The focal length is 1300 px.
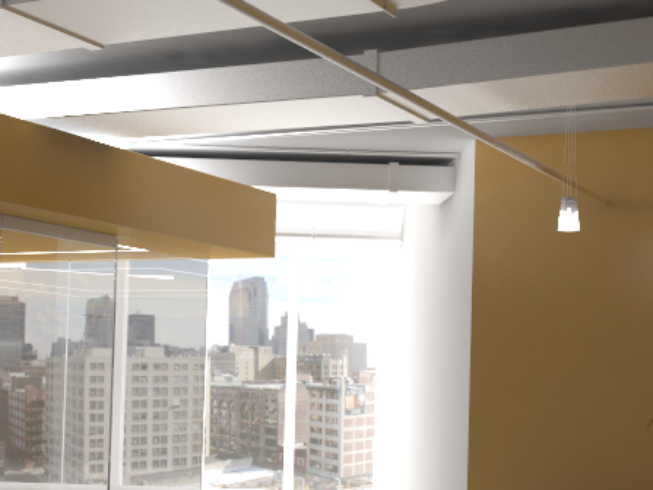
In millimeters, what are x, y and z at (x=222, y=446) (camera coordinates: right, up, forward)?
(-1702, -3315, 21095)

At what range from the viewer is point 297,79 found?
9.62 metres

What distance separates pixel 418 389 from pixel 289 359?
4807mm

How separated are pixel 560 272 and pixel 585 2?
4771 mm

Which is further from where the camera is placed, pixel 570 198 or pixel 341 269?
pixel 341 269

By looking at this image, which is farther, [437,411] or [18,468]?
[437,411]

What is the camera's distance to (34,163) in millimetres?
10463

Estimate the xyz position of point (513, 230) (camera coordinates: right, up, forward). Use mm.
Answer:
(1891, 140, 13366)

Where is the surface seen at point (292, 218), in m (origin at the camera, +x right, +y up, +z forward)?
(-0.54, 0.41, 20.69)

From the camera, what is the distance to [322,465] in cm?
2119

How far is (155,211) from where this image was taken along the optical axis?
1208cm

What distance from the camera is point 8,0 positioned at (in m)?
7.57

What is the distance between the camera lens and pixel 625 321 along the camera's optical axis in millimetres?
12788

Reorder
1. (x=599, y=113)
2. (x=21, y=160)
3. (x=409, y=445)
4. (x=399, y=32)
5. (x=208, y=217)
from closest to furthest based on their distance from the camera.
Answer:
1. (x=399, y=32)
2. (x=21, y=160)
3. (x=599, y=113)
4. (x=208, y=217)
5. (x=409, y=445)

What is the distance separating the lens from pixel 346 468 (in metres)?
21.2

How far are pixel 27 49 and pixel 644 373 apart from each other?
22.8ft

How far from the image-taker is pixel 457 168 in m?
14.6

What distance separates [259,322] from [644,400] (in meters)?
9.66

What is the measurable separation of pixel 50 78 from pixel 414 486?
320 inches

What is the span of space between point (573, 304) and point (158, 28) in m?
6.37

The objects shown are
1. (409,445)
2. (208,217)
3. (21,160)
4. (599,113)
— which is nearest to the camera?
(21,160)

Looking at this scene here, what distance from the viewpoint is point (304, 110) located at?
32.8ft

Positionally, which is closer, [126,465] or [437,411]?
[126,465]
